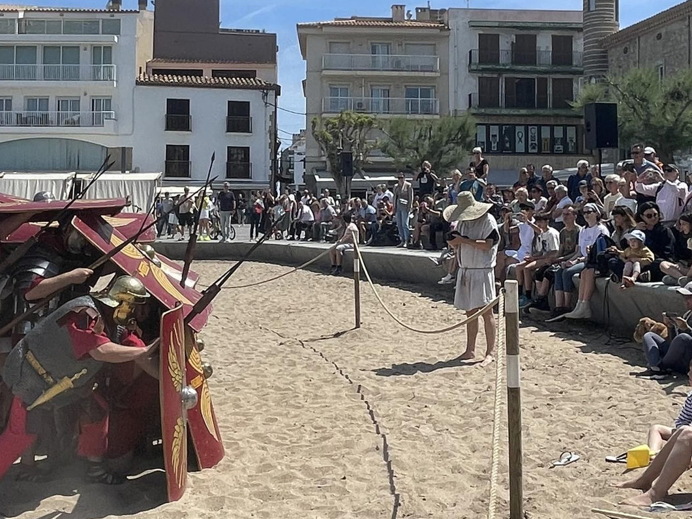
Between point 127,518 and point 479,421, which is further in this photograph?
point 479,421

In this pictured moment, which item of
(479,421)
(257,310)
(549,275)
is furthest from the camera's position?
(257,310)

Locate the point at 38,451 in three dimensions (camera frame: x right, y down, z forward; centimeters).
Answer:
(-201, 125, 597)

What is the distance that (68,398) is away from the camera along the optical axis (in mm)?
4864

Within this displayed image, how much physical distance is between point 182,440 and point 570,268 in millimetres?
6821

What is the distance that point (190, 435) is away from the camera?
18.3 ft

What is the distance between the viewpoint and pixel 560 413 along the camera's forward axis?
6918 mm

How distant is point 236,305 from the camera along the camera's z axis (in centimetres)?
1439

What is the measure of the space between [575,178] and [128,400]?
32.8 ft

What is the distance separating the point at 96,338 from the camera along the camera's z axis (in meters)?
4.81

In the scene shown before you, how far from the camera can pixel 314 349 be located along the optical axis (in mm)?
10202

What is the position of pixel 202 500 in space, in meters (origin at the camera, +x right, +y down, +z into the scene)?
(-0.80, 1.33, 5.14)

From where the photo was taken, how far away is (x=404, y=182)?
19.2 metres

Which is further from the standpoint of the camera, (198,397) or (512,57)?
(512,57)

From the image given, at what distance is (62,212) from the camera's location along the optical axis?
5186 millimetres

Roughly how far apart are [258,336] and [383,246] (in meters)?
8.42

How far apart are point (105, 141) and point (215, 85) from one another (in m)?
5.90

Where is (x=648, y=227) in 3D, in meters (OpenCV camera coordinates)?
(3.32, -0.36, 9.97)

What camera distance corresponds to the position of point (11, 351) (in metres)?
5.24

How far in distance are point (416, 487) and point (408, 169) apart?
36.9 meters

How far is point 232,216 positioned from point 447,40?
22.0m

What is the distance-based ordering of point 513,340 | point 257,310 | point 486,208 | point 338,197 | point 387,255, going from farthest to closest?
point 338,197 > point 387,255 > point 257,310 > point 486,208 > point 513,340

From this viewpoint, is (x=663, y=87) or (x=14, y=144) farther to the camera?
(x=14, y=144)
